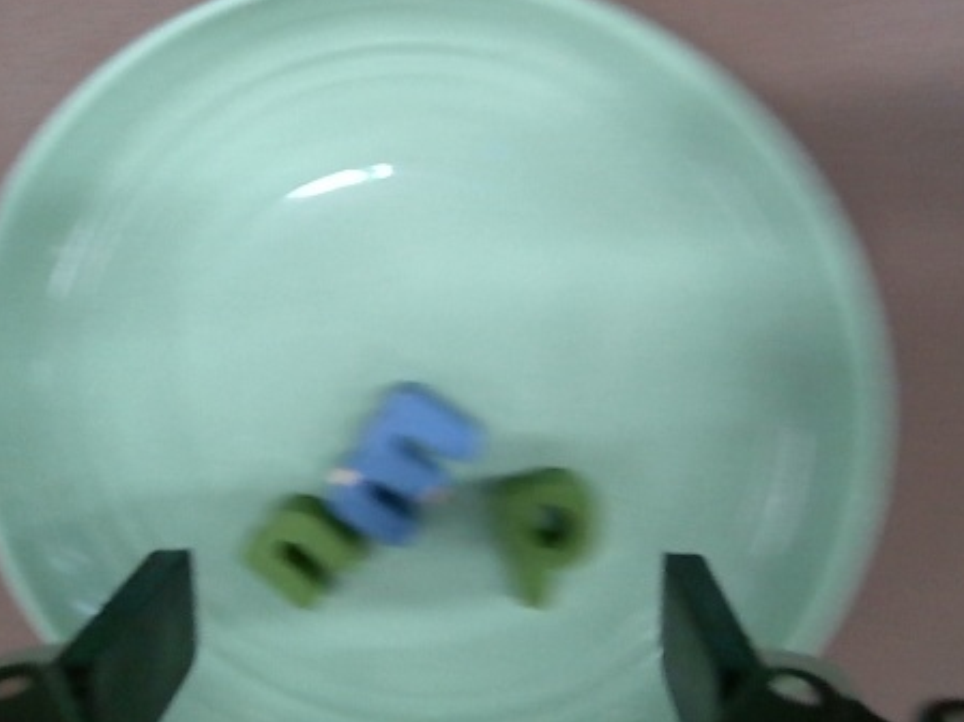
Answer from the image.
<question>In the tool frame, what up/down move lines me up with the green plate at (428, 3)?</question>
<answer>up: 11.8 centimetres</answer>
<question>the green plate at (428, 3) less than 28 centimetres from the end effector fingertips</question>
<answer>yes</answer>
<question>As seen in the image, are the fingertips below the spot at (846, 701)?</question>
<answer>no</answer>
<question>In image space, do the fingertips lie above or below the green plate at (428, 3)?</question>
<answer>below</answer>
